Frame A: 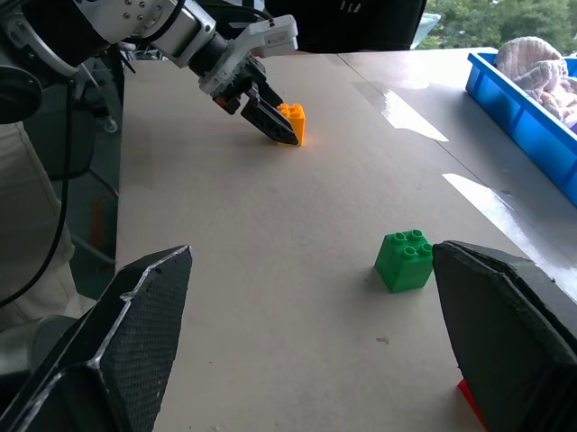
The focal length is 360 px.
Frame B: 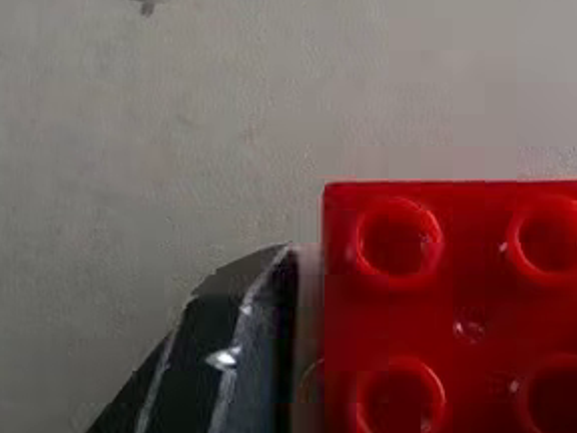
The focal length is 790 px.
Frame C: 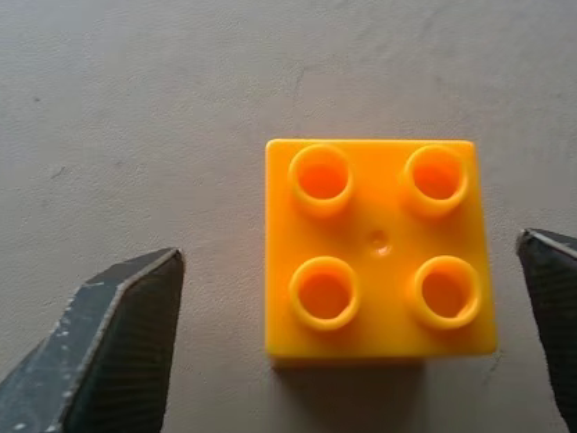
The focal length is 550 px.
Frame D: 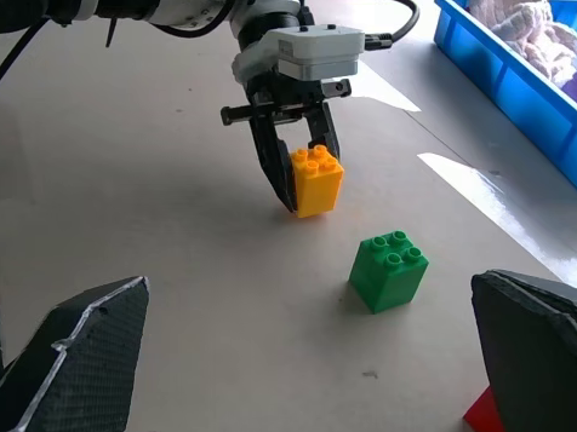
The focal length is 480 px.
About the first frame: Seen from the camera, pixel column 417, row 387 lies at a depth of 23 cm.
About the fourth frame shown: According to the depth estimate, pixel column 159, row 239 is 32 cm from the camera.
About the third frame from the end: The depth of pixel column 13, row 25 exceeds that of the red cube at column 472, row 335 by 5 cm.
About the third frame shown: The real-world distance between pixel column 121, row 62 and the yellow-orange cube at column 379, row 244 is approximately 9 cm.
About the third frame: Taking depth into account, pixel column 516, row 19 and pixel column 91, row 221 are 12 cm apart.
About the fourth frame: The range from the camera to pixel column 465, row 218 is 38 cm.
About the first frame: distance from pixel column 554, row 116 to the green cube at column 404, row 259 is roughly 37 cm
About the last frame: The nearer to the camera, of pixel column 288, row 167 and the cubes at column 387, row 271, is the cubes at column 387, row 271.
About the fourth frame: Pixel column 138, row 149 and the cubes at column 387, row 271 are 23 cm apart.
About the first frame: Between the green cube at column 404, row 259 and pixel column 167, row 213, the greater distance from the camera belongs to pixel column 167, row 213.
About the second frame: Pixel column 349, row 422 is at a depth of 8 cm.
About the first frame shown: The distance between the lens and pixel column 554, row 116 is 45 cm.
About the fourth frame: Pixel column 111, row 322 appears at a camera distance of 8 cm.
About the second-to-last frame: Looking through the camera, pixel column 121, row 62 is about 14 cm away.
